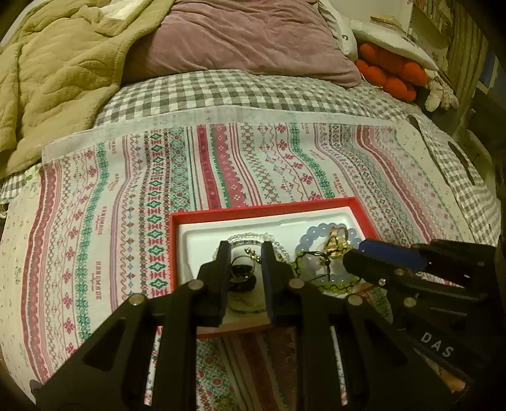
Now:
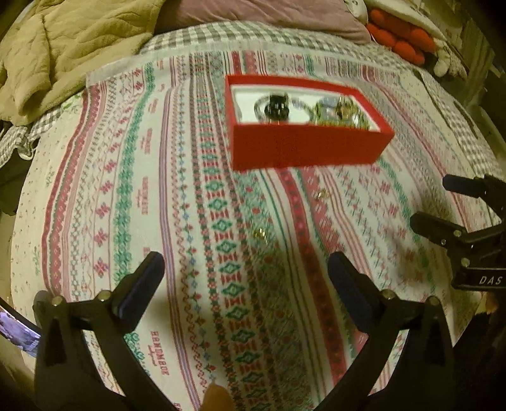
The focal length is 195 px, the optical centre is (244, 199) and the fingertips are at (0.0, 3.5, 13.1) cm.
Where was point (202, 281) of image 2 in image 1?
out of view
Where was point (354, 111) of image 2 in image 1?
[347, 253]
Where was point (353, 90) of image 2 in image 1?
[347, 200]
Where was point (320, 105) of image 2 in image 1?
[300, 255]
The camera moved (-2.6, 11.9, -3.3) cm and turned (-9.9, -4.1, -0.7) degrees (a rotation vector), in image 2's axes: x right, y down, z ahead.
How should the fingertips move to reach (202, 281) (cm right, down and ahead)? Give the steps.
In image 1: out of view, so can't triangulate
Estimated depth ≈ 13.6 cm
Right of the camera ≈ -3.2 cm
Down from the camera ≈ 6.2 cm
From the fingertips = (right, down, depth) - fingertips = (-3.2, 6.2, 13.6) - (0.0, 3.5, 13.1) = (-3.2, 2.7, 0.5) cm
If I closed now, would that point be between the fingertips? no
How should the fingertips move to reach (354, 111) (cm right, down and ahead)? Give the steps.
In image 1: (347, 253)
Lens distortion: too large to triangulate
Estimated depth ≈ 17.4 cm
Right of the camera ≈ 12.0 cm
Down from the camera ≈ -9.7 cm
From the fingertips = (right, down, depth) - fingertips = (12.0, -9.7, 17.4) - (0.0, 3.5, 13.1) = (12.0, -13.2, 4.3) cm
If I closed now, would that point be between the fingertips? no
